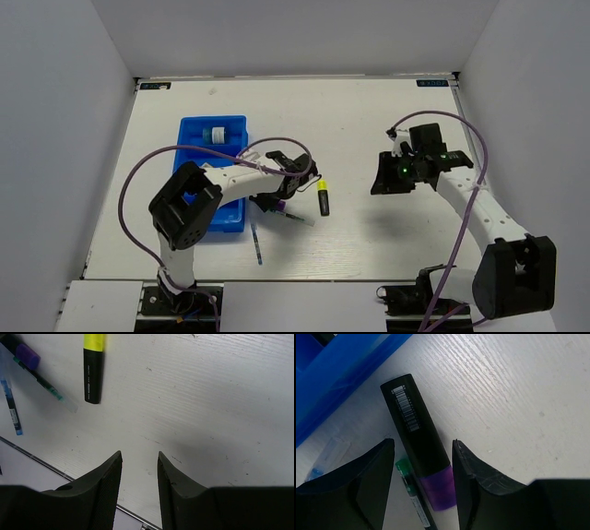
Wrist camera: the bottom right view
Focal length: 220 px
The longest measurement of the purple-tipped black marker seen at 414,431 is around 105 mm.
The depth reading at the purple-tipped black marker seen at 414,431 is 158 mm.
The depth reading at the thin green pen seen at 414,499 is 177 mm.
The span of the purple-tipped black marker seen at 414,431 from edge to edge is 27 mm.
